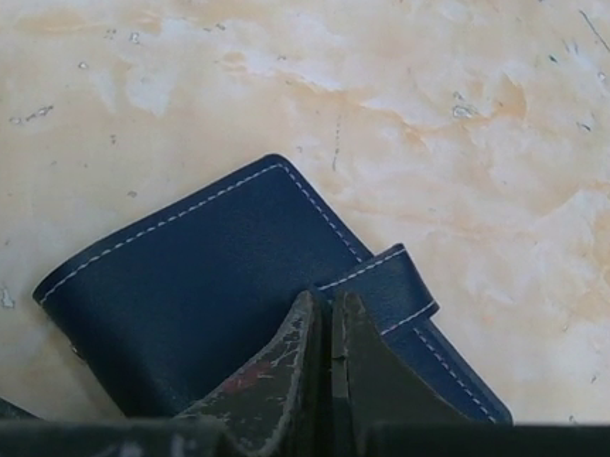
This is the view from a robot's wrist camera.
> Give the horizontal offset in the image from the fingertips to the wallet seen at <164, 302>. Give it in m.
For the wallet seen at <164, 302>: 0.039 m to the left.
